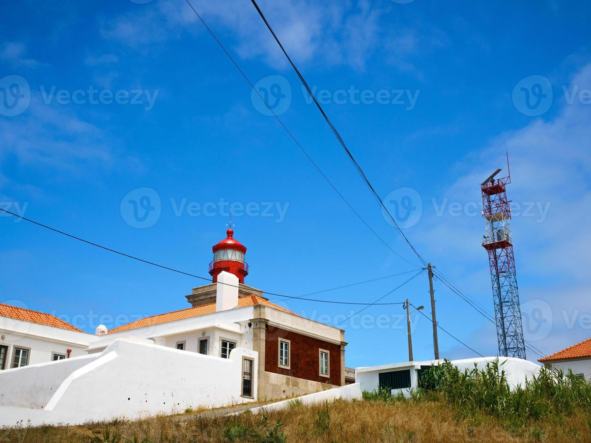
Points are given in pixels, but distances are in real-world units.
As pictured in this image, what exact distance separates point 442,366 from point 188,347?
12.0 metres

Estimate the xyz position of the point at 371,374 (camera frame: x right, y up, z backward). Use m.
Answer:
(3.77, -7.63, -30.37)

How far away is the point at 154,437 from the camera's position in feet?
52.9

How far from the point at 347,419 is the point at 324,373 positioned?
12349mm

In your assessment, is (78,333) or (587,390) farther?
(78,333)

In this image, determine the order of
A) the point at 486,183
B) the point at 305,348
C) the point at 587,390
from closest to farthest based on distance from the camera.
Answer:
the point at 587,390, the point at 305,348, the point at 486,183

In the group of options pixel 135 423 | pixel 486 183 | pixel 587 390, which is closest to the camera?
pixel 135 423

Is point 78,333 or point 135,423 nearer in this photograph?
point 135,423

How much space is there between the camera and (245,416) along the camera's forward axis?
19224 mm

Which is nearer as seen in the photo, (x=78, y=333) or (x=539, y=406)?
(x=539, y=406)

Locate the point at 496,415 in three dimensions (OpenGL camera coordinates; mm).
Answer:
(6988, -6747, -21134)

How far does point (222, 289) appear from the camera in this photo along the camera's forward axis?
3188 cm

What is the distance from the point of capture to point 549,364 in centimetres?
3397

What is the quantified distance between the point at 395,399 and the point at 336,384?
727 cm

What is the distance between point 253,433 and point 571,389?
1279 centimetres

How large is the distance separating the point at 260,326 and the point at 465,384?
9.67 meters

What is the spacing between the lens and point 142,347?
2234 cm

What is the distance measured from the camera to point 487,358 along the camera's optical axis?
88.5 feet

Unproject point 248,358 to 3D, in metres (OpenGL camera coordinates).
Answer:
(-2.08, -6.09, -27.08)

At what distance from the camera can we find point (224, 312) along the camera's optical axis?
30.1 m

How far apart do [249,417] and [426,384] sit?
11.2 m

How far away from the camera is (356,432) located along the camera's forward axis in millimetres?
17811

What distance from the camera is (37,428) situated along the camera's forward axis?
16953 mm
